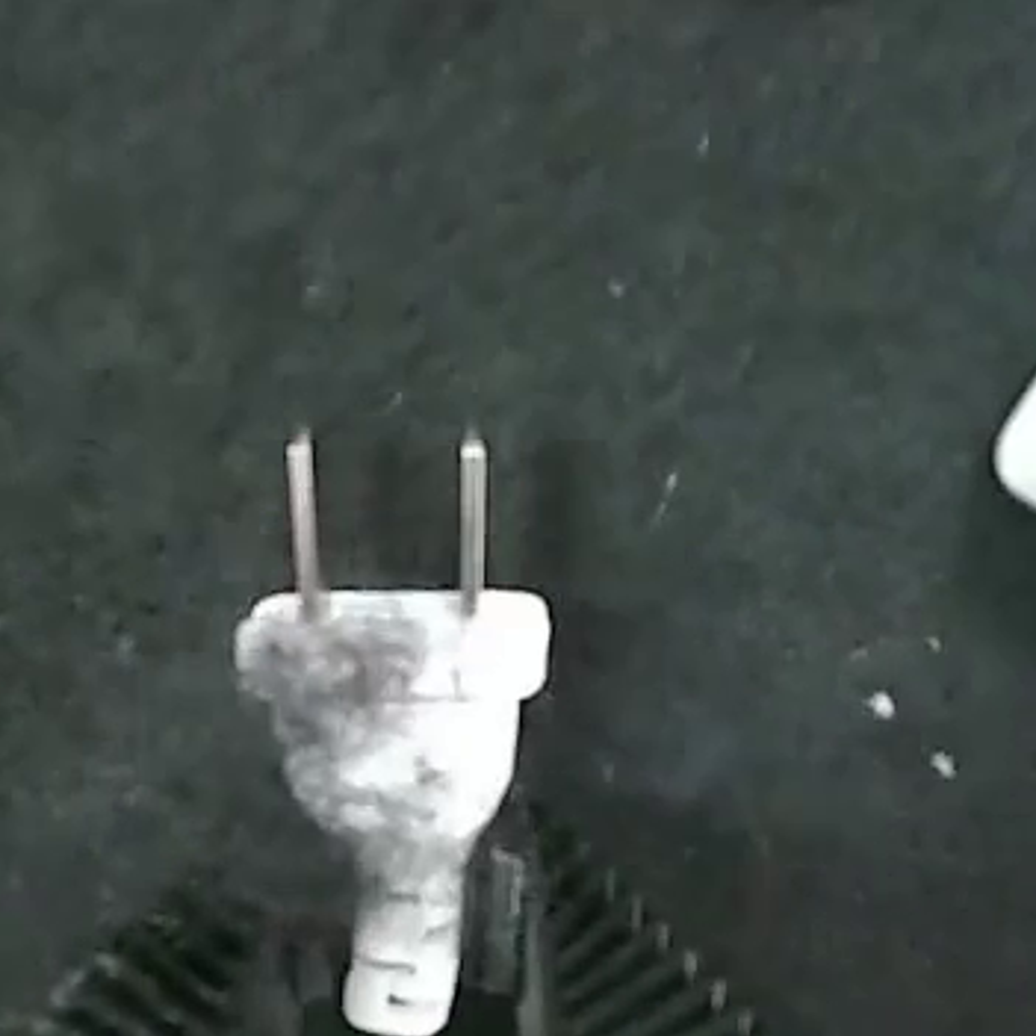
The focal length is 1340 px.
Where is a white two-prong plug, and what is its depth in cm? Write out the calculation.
Pixel: (394, 692)
Edge pixels: (244, 685), (515, 759)
Span in pixels = sqrt((515 - 244)^2 + (759 - 685)^2) = 281 px
Physical span: about 2.3 cm
Depth = focal length * physical span / span in pixels = 1340 * 2.3 / 281 = 11.0 cm
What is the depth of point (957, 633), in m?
0.12
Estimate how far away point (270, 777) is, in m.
0.12
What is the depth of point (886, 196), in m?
0.11
